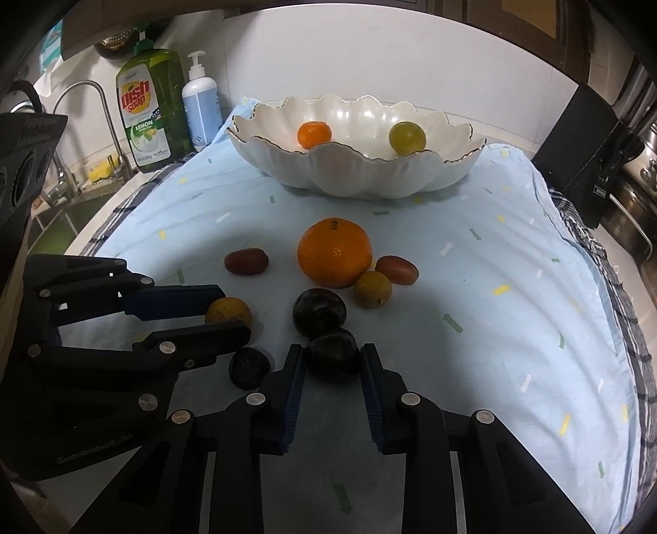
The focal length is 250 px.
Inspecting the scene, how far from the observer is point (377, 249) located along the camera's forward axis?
183mm

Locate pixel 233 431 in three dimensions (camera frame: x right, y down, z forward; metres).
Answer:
(-0.029, 0.044, 0.062)

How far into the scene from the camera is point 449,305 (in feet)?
0.492

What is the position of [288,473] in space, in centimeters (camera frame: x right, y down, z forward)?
(-2.0, 8.8, 9.1)

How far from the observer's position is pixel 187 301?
12.3cm

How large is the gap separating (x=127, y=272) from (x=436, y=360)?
0.604 feet

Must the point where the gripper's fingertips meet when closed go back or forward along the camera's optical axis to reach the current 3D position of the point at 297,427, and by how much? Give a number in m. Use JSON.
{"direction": "back", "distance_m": 0.023}

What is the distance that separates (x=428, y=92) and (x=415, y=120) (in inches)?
3.55

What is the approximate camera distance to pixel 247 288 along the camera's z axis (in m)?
0.161

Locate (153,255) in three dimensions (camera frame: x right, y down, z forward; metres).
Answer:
(-0.155, -0.023, 0.180)

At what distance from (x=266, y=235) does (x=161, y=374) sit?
0.462 ft

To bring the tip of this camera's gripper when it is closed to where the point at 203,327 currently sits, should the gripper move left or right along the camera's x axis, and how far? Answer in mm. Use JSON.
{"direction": "left", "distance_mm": 60}

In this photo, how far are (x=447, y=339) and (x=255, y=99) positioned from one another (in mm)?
439

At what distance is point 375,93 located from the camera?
0.328 metres

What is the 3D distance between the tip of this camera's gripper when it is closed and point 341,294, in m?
0.040

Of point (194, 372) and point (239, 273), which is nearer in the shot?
point (194, 372)

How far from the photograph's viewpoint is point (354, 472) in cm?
9.2

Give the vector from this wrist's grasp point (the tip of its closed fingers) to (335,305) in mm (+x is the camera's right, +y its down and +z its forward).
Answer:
(1, -24, 2)

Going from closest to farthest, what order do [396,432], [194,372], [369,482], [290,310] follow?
1. [396,432]
2. [369,482]
3. [194,372]
4. [290,310]

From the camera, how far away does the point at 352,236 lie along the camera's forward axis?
0.479 ft

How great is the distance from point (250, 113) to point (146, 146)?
0.186 metres

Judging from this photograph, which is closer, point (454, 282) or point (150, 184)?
point (454, 282)

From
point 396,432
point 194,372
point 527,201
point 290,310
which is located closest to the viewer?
point 396,432

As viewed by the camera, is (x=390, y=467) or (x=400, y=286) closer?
(x=390, y=467)

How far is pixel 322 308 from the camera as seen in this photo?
12.8cm

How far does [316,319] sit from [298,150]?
0.254m

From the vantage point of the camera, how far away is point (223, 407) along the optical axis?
110 millimetres
